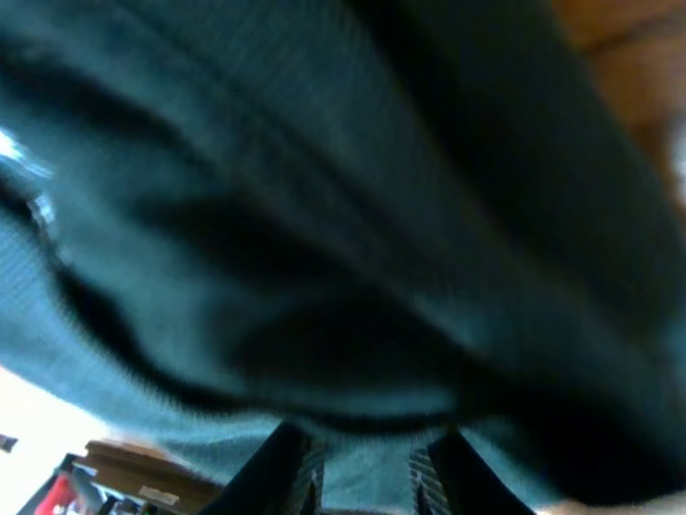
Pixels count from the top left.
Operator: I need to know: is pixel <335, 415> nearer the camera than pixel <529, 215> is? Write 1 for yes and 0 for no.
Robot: 0
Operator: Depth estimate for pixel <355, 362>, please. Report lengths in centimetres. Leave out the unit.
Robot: 9.0
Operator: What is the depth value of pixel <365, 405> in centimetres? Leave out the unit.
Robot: 9.3
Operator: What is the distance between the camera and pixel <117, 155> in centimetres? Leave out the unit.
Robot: 8.3
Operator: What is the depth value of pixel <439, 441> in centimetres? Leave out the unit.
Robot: 7.2
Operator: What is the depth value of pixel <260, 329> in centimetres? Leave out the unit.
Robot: 9.4
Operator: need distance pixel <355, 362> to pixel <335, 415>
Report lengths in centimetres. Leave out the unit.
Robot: 1.3
